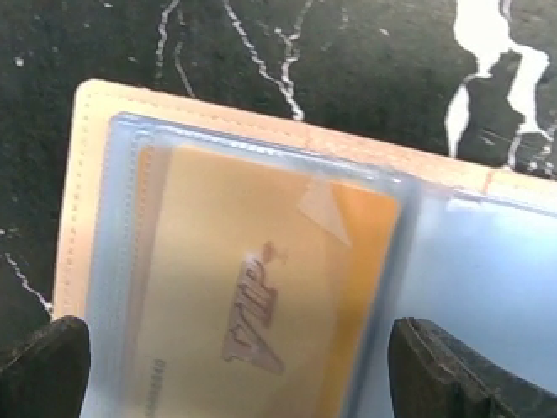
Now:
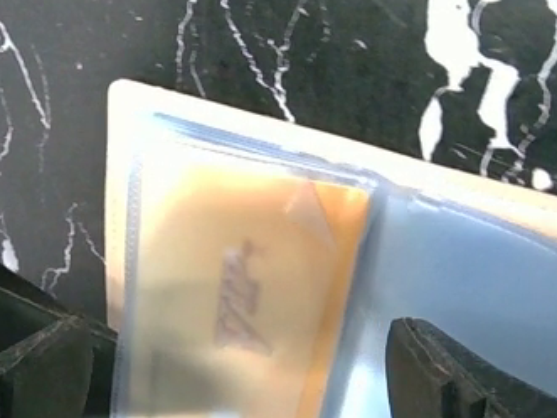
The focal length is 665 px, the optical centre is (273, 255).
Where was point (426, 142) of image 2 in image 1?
[452, 131]
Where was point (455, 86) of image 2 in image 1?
[484, 73]
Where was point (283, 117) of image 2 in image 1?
[290, 111]
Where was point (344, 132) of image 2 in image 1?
[361, 124]
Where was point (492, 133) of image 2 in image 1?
[521, 119]
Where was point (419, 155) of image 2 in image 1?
[445, 145]
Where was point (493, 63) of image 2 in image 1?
[524, 48]
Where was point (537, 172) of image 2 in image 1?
out of view
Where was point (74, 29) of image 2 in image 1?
[15, 18]
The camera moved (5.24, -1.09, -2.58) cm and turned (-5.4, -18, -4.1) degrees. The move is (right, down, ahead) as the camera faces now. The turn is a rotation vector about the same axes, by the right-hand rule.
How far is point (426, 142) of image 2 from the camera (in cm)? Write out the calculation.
In image 1: (452, 131)
Lens distortion: small
With the camera's turn undone = (452, 131) rotated by (5.4, 18, 4.1) degrees = (727, 63)
Disparity in x = 727 - 426 = 301 px
Pixels from centre = 727 - 273 = 454 px
Depth = (focal length * move right - pixels from centre * move ahead) / disparity = (665 * 5.24 - 454 * (-2.58)) / 301 = (3484.6 - (-1171.32)) / 301 = 4655.92 / 301 = 15.5 cm
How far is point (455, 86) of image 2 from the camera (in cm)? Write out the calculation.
In image 1: (484, 73)
Lens distortion: small
With the camera's turn undone = (484, 73) rotated by (5.4, 18, 4.1) degrees = (781, -9)
Disparity in x = 781 - 455 = 326 px
Pixels from centre = 781 - 273 = 508 px
Depth = (focal length * move right - pixels from centre * move ahead) / disparity = (665 * 5.24 - 508 * (-2.58)) / 326 = (3484.6 - (-1310.64)) / 326 = 4795.24 / 326 = 14.7 cm
